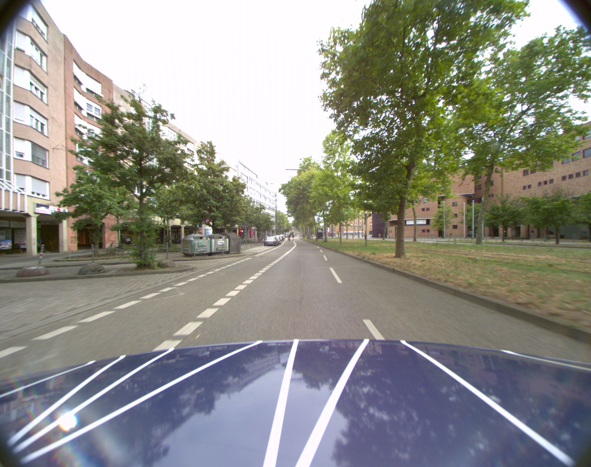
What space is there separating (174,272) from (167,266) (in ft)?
2.03

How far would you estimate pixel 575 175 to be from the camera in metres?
38.6

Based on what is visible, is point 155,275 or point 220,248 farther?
point 220,248

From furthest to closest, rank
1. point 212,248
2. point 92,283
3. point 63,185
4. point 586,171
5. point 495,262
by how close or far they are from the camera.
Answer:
point 586,171, point 63,185, point 212,248, point 495,262, point 92,283

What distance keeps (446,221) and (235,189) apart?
53408 mm

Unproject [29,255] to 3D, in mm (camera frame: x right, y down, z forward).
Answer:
(-23328, 1671, 18086)

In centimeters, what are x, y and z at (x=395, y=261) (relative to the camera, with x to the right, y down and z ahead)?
(519, 136, 1095)

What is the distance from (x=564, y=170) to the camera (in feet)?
132

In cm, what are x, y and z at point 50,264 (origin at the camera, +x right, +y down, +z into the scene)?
(-1465, 172, 1236)

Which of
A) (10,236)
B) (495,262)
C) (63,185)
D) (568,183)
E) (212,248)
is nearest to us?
(495,262)

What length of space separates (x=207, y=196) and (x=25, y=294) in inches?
436

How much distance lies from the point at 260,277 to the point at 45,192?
875 inches

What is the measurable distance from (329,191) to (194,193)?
1346 centimetres

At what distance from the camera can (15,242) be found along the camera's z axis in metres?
18.2

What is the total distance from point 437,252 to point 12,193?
3091 centimetres

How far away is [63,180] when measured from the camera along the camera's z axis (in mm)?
19468

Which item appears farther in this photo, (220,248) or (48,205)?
(48,205)

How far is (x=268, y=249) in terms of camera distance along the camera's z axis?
2462 cm

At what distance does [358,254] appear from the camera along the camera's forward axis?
14749mm

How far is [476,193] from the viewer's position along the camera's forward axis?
215 feet

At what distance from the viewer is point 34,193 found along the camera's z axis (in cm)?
1634

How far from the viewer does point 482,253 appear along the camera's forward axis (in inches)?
608

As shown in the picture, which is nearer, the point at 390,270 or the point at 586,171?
the point at 390,270
